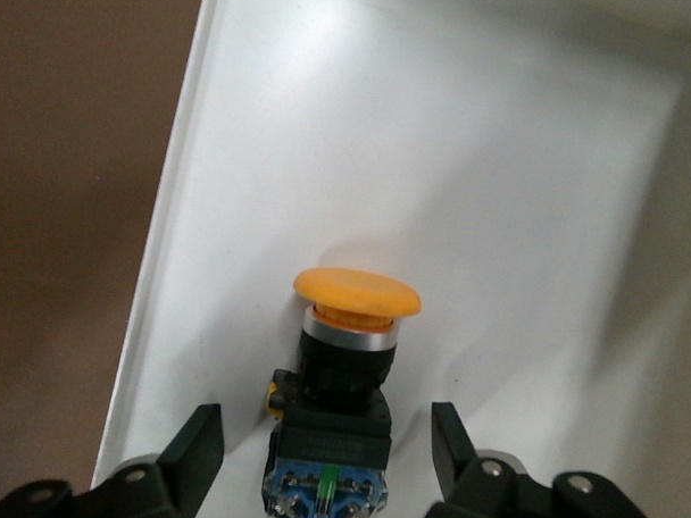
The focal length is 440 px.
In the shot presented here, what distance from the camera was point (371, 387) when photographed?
0.160 metres

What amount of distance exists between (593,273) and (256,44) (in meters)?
0.170

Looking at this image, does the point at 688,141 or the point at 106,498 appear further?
the point at 688,141

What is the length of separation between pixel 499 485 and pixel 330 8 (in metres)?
0.170

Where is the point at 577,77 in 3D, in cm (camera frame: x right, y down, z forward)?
(9.7, -7.5, 17.9)

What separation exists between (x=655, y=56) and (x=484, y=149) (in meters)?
0.082

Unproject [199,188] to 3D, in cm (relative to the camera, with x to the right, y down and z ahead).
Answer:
(-5.7, -2.8, 17.3)

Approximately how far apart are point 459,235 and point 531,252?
0.107 ft

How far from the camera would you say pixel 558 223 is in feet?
0.608

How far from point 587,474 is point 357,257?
10.8 cm

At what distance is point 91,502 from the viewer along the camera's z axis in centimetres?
10.7

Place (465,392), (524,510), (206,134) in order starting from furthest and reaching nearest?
(465,392)
(206,134)
(524,510)

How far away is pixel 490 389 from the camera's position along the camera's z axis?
0.631 ft

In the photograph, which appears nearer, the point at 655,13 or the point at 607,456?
the point at 655,13

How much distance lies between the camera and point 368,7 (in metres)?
0.170

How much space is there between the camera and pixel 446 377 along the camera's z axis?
190mm

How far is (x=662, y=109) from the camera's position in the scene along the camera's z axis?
18.3 centimetres

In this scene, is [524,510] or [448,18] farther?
[448,18]

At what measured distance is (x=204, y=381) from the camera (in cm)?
18.2

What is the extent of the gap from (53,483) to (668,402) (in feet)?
0.709

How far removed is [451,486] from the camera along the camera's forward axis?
0.399 ft

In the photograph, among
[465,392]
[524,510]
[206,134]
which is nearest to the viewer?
[524,510]

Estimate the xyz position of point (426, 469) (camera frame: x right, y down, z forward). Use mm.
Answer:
(36, 94, 194)
